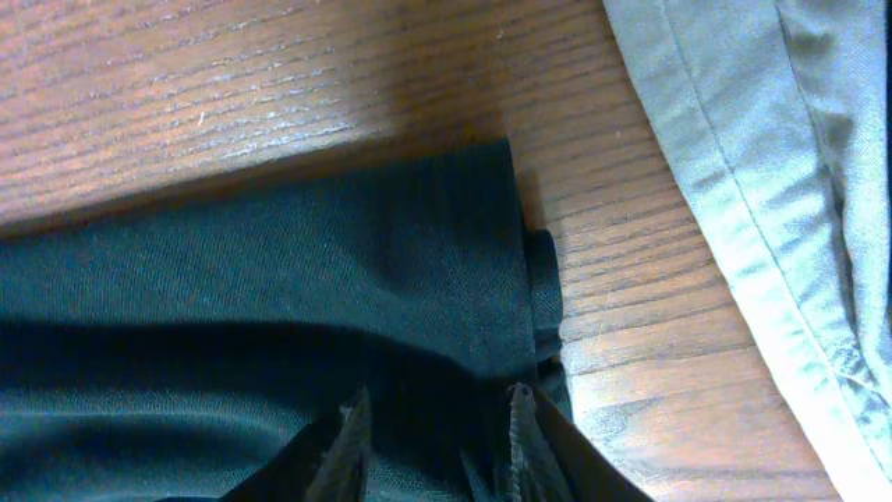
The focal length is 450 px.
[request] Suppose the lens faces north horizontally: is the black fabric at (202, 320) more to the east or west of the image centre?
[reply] west
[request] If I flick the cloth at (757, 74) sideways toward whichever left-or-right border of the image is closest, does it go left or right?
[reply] right
